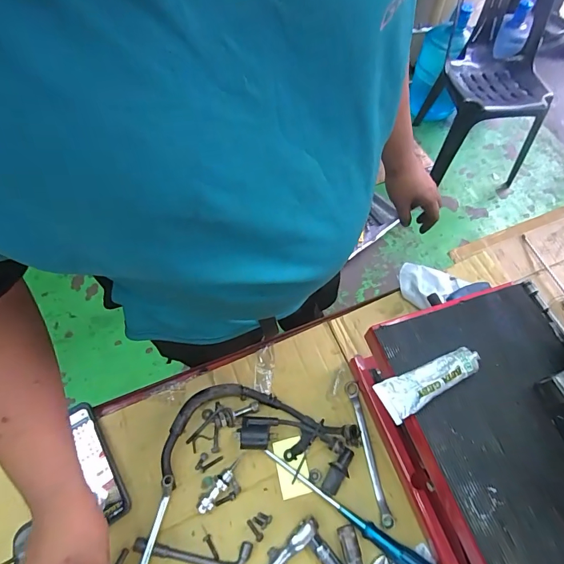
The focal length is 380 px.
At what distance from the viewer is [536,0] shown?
5.368ft

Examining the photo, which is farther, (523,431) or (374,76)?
(523,431)

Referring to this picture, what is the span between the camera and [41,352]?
397 millimetres

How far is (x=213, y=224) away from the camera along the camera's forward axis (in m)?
0.240

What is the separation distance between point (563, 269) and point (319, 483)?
59.0cm

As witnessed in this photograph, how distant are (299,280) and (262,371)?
315 millimetres

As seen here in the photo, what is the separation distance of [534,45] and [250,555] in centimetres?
203.4

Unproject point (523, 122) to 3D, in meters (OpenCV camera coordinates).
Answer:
(1.300, -0.857, 1.985)

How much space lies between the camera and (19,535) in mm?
479

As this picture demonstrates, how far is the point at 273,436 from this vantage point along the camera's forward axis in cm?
54.3

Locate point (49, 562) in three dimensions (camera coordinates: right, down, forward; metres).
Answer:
(-0.218, 0.262, 0.367)

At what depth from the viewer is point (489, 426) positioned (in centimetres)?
42.1

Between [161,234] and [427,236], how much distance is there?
1516 mm

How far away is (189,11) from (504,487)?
0.482m

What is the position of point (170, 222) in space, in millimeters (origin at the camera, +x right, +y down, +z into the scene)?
(-66, -35, 226)

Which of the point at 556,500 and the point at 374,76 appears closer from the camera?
the point at 374,76

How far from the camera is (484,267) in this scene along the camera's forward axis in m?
0.690

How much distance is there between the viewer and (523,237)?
731 millimetres

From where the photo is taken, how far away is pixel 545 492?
1.279ft

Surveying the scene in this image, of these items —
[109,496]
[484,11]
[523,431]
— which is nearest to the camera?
[523,431]

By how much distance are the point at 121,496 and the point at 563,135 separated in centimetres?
267.0

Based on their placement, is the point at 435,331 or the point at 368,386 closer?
the point at 435,331

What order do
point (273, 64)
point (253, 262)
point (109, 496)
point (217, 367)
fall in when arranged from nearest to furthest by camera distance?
point (273, 64) → point (253, 262) → point (109, 496) → point (217, 367)
